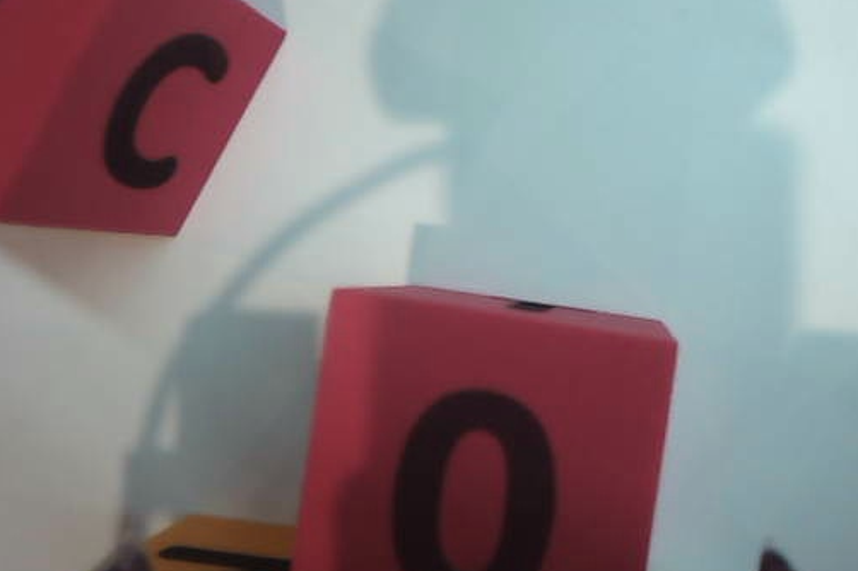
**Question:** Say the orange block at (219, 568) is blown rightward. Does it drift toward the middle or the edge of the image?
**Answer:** the middle

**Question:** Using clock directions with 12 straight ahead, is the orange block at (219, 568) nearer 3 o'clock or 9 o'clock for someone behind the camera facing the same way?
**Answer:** 9 o'clock

